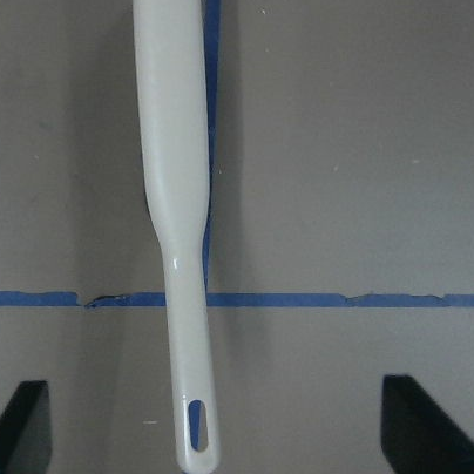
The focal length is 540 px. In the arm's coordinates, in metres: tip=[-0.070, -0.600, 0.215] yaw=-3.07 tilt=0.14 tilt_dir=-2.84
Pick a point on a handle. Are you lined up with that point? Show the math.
Handle: at (168, 36)
Going straight down, the gripper lands at: (149, 260)
Gap right in the picture ≈ 0.009 m
Gap up in the picture ≈ 0.139 m
Picture right, in the arm's axes = (cos(yaw), sin(yaw)) = (cos(-3.07), sin(-3.07)) = (-0.997, -0.072)
Picture up, in the arm's axes = (-sin(yaw), cos(yaw)) = (0.072, -0.997)
Move = gap right × picture right + gap up × picture up = 0.009 × (-0.997, -0.072) + 0.139 × (0.072, -0.997) = (0.001, -0.139) m
New position = tip + move = (-0.070, -0.600) + (0.001, -0.139) = (-0.069, -0.739) m
Length of the move = √(0.001² + (-0.139)²) = 0.139 m
Lined up (within 0.02 m)? 0.139 ≥ 0.02, so no
